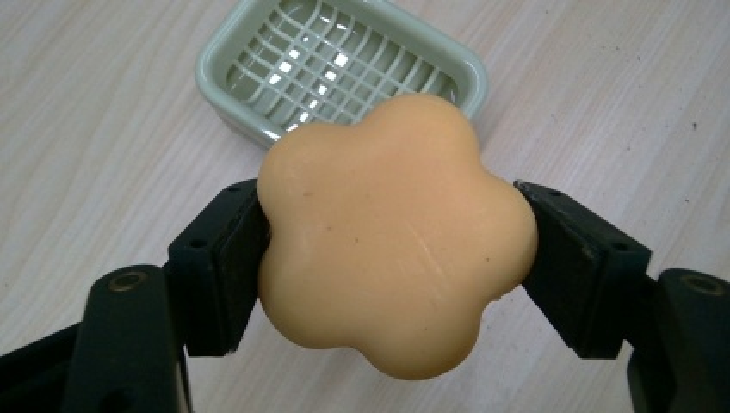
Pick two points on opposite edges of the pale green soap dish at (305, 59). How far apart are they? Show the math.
Real span ≈ 13.1 cm
Edges: (197, 73), (484, 73)
Apparent span = 484 − 197 = 287 px
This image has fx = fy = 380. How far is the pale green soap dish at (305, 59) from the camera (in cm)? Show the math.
Depth = focal length × real span ÷ apparent span = 380 × 13.1 ÷ 287 = 17.3 cm
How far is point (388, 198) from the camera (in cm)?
7.9
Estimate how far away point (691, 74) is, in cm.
19.7
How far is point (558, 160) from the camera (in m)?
0.191
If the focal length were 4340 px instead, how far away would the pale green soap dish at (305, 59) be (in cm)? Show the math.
Depth = focal length × real span ÷ apparent span = 4340 × 13.1 ÷ 287 = 198.1 cm
